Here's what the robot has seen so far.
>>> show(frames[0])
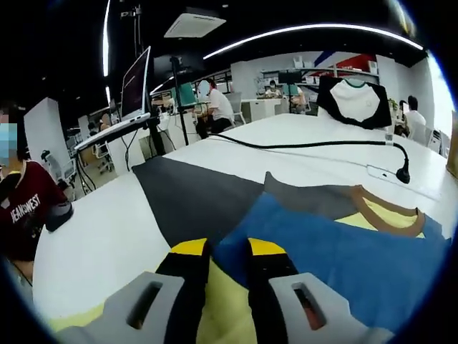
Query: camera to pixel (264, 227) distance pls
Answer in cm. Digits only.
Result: 12.4
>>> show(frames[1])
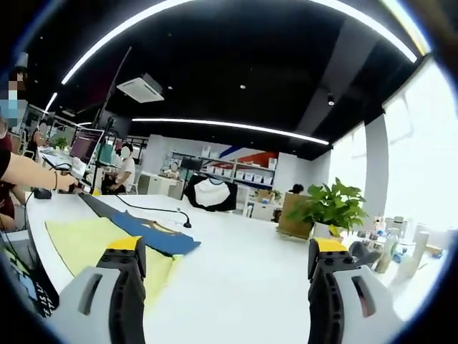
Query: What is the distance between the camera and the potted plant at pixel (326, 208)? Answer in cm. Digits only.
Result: 58.4
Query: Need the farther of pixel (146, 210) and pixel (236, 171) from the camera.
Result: pixel (236, 171)
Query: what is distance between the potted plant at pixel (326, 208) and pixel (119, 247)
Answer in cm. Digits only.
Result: 74.9
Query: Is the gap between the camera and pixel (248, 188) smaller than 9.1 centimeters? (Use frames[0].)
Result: no
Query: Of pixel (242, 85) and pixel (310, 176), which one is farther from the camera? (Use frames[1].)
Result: pixel (310, 176)
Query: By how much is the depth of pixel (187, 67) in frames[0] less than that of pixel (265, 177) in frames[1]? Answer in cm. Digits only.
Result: 375.6
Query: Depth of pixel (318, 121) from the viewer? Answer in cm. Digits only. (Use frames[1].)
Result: 291.6
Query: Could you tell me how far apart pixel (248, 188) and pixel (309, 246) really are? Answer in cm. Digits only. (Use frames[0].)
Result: 11.5
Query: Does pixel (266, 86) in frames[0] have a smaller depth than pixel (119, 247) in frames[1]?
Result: no
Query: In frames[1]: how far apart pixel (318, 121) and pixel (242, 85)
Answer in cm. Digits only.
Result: 199.6
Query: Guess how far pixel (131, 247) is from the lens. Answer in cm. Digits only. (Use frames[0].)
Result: 12.5
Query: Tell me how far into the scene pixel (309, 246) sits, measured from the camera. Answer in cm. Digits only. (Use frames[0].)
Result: 10.2
